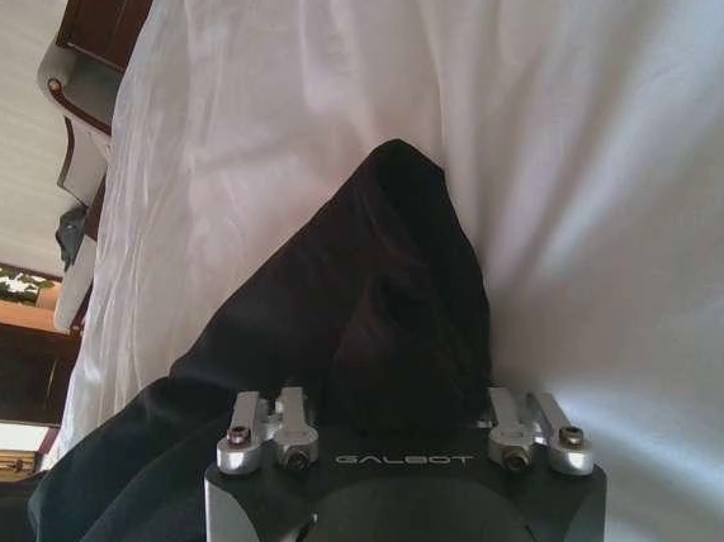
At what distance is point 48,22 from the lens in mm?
2888

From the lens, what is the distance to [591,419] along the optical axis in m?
0.14

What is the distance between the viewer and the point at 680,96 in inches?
5.27

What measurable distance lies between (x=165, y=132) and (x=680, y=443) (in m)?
0.64

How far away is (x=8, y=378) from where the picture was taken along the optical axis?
412.6cm

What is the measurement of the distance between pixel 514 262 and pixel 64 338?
17.036ft

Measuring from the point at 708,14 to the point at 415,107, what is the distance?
0.12 m

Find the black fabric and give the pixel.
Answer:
[383, 293]

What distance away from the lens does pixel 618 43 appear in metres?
0.15

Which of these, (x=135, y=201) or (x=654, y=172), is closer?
(x=654, y=172)

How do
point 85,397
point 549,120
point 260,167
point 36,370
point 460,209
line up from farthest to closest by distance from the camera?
point 36,370 → point 85,397 → point 260,167 → point 460,209 → point 549,120

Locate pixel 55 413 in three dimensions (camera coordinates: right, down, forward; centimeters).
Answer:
(-261.4, 121.7, 419.2)

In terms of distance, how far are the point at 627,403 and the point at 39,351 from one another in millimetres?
5181

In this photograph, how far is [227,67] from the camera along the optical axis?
476 millimetres

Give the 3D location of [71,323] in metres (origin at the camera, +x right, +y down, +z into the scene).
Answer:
(-2.079, 0.377, 3.528)

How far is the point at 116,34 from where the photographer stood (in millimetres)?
2612

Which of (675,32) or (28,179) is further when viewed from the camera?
(28,179)

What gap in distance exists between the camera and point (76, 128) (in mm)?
3212
